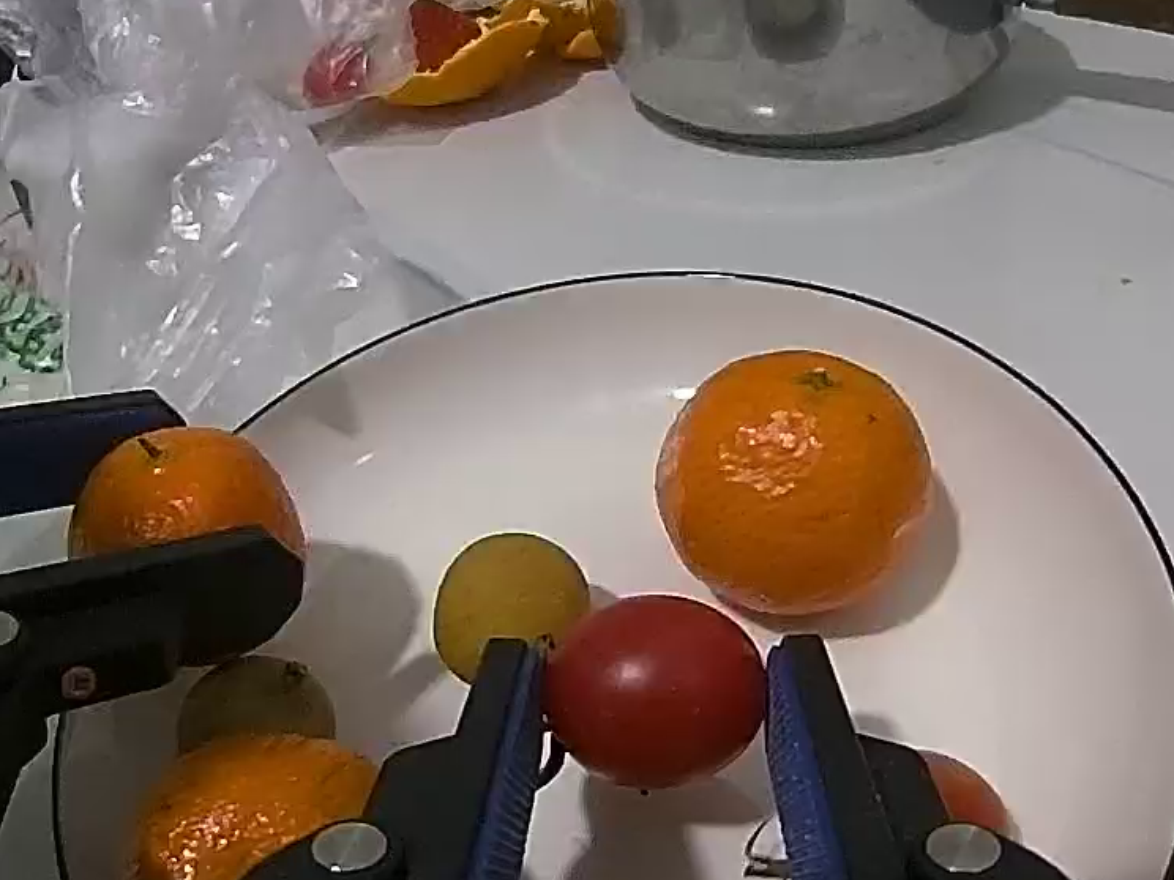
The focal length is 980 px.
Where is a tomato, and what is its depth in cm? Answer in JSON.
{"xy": [652, 689], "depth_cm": 11.1}
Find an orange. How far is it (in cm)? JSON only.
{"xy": [792, 469], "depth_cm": 14.0}
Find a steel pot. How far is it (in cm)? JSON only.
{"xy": [827, 7], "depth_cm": 26.4}
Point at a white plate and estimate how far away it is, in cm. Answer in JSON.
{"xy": [1029, 647], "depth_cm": 14.3}
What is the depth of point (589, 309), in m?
0.200
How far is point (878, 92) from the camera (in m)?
0.281
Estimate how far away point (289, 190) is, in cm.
19.9
